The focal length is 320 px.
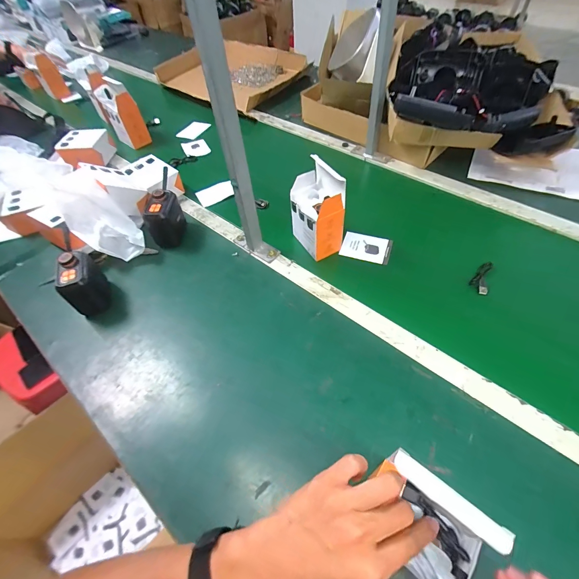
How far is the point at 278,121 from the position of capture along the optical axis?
3.220 feet

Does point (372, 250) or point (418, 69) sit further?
point (418, 69)

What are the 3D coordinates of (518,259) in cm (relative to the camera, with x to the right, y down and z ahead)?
(54.0, -7.1, 74.2)

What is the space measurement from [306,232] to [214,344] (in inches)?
10.93

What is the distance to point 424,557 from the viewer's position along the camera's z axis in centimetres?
28.0

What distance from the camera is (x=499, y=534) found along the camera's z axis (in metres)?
0.240

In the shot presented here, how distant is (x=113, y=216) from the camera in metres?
0.630

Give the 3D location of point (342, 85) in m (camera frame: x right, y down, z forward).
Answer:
(0.138, -0.531, 0.819)

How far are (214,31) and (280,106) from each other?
0.768 m

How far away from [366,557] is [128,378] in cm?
42.2

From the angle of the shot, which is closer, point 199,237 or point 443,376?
point 443,376

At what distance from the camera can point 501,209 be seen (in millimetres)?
696

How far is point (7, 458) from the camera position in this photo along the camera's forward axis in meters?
0.757

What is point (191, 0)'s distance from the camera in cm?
35.7

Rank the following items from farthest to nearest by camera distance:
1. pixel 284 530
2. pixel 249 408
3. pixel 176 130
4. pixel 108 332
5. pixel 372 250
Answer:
pixel 176 130, pixel 372 250, pixel 108 332, pixel 249 408, pixel 284 530

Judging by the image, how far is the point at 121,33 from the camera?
1.487 m

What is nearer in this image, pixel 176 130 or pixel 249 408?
pixel 249 408

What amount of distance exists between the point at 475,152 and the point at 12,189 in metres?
1.110

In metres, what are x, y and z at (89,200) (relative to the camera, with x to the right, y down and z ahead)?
(-0.384, -0.170, 0.605)

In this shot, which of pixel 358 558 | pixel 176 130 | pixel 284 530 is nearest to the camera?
pixel 358 558

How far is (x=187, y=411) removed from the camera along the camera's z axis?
1.545 feet

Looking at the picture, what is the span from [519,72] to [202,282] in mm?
893

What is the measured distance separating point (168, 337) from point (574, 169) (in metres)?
0.984
